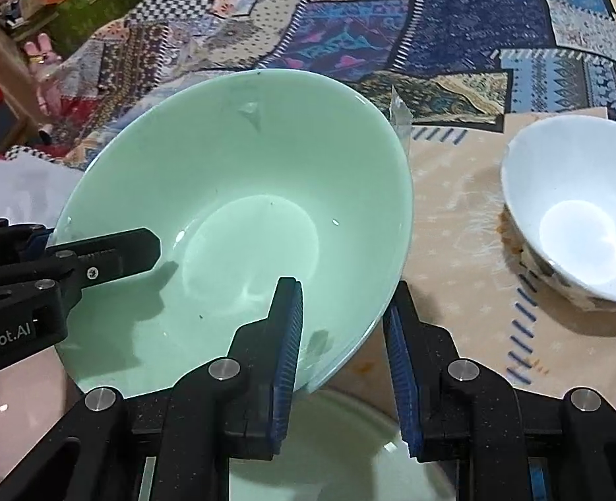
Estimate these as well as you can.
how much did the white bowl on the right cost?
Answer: can't tell the price from a photo
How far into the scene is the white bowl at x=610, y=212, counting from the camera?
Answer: 21.9 cm
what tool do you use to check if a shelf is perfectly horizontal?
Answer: a spirit level
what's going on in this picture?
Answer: black gripper jaws are around a tilted pale green bowl, with other dishes and a patchwork-patterned cloth around it.
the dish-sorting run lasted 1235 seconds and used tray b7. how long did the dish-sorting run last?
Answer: 1235 seconds
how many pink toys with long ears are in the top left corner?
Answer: there's one pink toy there.
